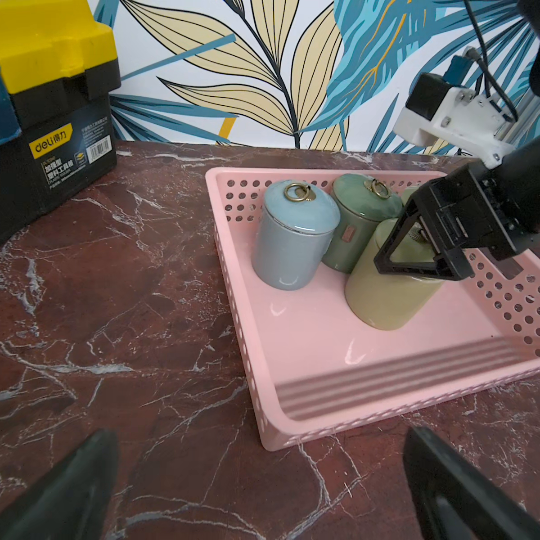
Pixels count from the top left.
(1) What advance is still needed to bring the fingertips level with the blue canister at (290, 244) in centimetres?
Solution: 20.9cm
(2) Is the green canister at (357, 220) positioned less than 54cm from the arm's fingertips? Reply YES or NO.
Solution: YES
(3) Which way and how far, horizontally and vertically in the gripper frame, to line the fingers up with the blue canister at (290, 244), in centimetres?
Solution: 3.0cm right, 2.5cm down
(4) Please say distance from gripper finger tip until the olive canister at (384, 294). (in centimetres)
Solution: 24.3cm
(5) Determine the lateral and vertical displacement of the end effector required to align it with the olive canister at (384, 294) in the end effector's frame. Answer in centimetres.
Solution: 12.5cm right, 7.0cm down
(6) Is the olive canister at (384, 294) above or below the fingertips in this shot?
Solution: above
